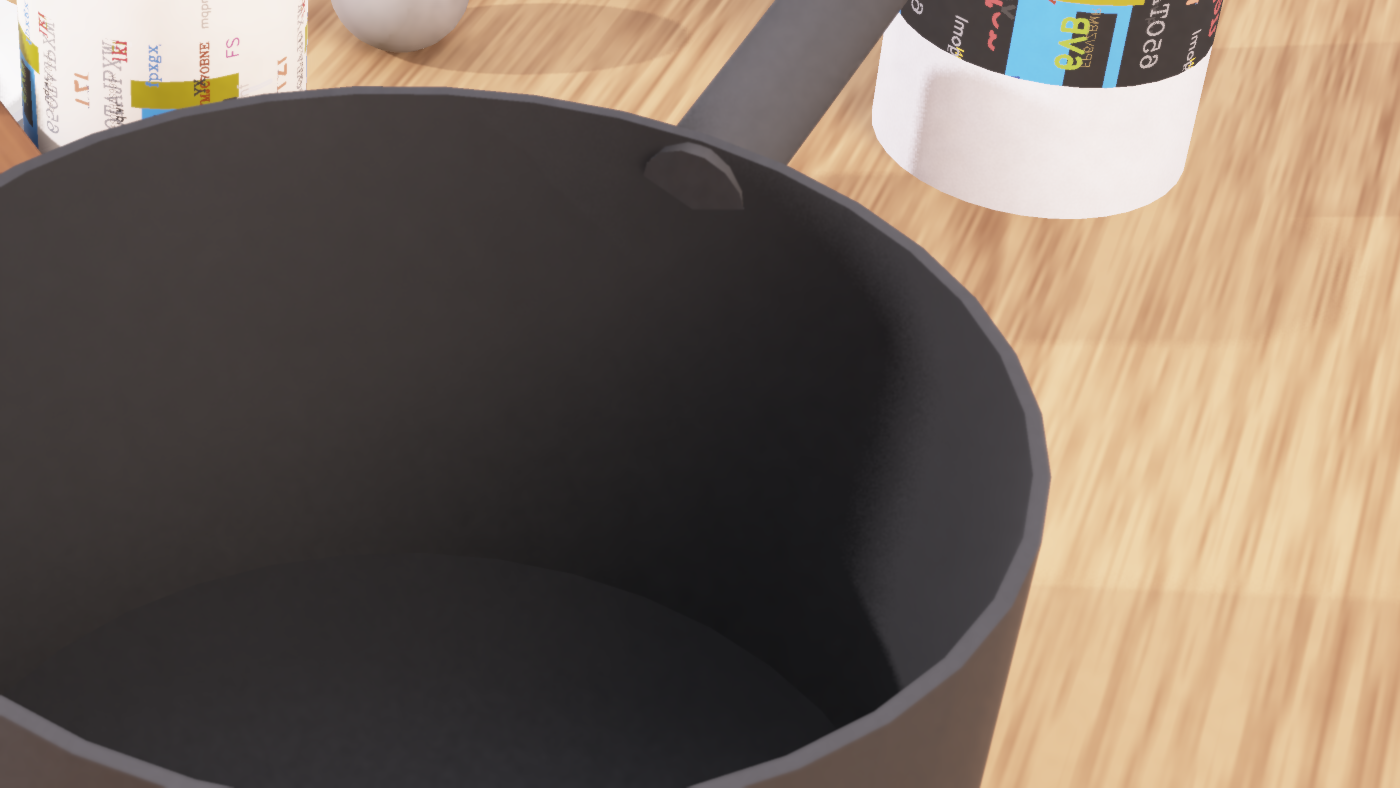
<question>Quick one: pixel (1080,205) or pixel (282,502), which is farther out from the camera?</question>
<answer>Pixel (1080,205)</answer>
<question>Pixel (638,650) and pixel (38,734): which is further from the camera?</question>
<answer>Pixel (638,650)</answer>
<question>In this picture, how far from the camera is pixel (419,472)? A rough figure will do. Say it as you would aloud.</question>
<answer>Twenty-three inches</answer>
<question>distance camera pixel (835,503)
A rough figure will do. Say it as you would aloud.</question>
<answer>Twenty-one inches</answer>
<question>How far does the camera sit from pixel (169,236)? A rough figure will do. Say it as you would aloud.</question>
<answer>Twenty-one inches</answer>
